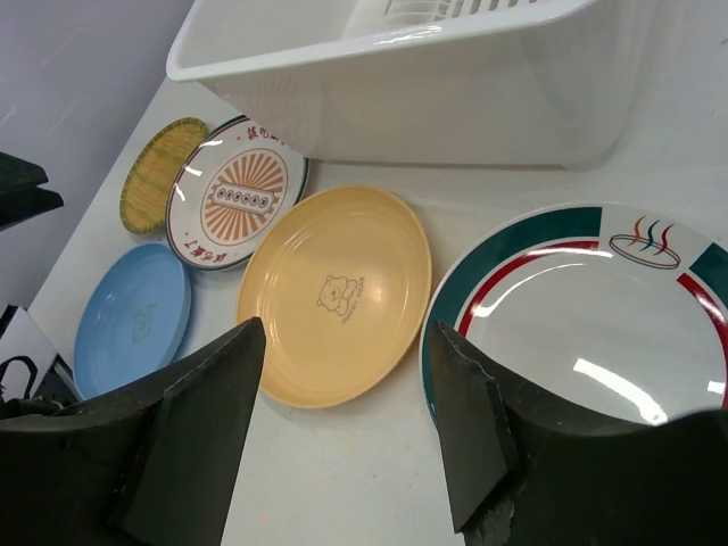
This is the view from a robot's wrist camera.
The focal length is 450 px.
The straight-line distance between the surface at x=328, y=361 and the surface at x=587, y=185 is 24.0cm.
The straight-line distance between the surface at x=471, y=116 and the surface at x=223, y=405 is 25.8cm.
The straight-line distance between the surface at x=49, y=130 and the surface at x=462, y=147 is 69.5cm.
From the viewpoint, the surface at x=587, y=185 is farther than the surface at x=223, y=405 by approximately 20.9cm.
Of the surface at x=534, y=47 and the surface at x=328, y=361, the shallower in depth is the surface at x=534, y=47.
